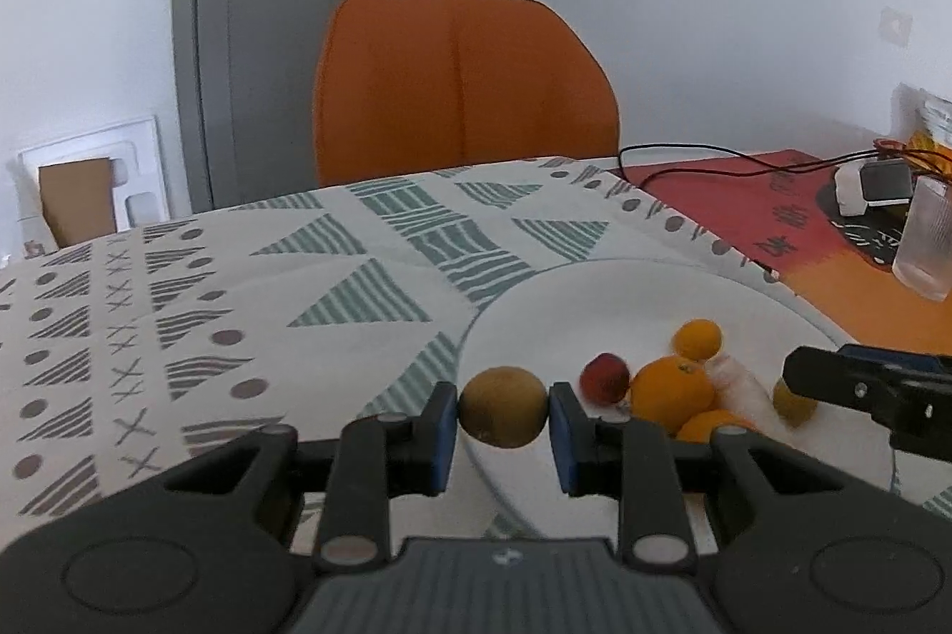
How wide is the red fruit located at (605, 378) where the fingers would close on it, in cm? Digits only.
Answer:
2.3
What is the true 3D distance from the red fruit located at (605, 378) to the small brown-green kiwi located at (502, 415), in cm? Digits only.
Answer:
11.2
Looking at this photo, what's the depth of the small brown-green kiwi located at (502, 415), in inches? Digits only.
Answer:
5.4
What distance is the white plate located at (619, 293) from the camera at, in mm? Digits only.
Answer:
291
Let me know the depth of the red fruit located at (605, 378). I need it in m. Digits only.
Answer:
0.238
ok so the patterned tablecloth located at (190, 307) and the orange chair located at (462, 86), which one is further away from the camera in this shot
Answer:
orange chair
